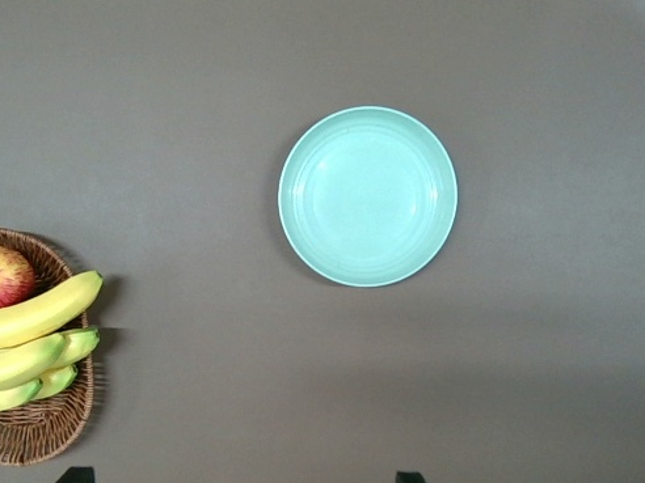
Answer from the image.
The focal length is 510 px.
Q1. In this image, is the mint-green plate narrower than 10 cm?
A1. No

